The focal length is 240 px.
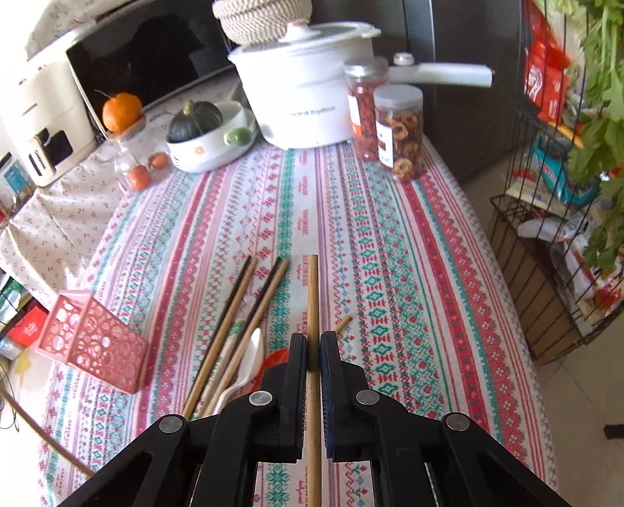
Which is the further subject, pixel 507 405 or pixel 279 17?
pixel 279 17

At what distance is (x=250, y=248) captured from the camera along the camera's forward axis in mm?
340

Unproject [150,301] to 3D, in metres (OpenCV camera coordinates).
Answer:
(-0.205, 0.049, 0.320)

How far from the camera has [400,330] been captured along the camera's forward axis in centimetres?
24.2

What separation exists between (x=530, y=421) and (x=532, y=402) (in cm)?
1.6

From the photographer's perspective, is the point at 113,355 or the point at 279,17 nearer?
the point at 113,355

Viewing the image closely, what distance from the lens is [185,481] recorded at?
51 millimetres

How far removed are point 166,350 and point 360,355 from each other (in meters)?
0.203

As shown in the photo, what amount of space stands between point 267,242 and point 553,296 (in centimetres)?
42.7

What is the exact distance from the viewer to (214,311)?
11.54 inches

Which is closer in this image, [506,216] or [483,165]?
[506,216]

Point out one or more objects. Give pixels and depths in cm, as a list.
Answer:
- white spoon (248,367): 24.6 cm

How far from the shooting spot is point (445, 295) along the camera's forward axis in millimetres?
251

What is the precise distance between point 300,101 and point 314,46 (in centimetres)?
8.7

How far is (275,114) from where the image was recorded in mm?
396

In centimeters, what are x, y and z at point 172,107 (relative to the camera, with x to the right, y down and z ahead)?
(-33.6, -36.9, 55.7)

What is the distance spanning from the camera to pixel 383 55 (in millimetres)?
518

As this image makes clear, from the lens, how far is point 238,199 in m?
0.405
